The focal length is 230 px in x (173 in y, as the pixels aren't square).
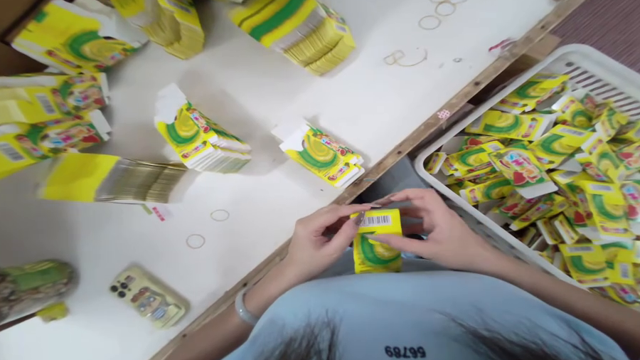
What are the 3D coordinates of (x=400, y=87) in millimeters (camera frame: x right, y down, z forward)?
(137, -206, 372)

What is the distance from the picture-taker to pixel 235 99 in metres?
0.41

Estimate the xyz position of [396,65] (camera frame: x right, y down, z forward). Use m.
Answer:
(0.130, -0.257, 0.371)

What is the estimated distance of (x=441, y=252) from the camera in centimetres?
22.7

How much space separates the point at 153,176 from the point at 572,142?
72.1 centimetres

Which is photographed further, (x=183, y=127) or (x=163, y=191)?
(x=163, y=191)

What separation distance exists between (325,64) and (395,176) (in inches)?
10.77

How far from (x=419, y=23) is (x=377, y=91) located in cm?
16.3

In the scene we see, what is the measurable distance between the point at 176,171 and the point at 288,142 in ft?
0.69

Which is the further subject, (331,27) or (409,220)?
(331,27)

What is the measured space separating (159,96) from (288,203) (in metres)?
0.31

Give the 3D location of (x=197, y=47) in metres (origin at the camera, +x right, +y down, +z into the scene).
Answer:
(-0.216, -0.311, 0.400)

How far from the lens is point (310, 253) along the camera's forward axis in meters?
0.24

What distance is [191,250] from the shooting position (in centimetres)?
43.5

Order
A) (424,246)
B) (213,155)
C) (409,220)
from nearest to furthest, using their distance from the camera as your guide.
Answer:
(424,246), (409,220), (213,155)

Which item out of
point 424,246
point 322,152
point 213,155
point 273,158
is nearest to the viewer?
point 424,246

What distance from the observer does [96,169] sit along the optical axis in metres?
0.37

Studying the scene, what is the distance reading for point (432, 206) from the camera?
23.1 cm

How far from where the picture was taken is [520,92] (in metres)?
0.42

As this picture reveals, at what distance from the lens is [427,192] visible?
0.23 m

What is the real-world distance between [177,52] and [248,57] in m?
0.12

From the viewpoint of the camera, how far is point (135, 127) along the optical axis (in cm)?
44.2

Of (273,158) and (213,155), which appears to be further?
(273,158)
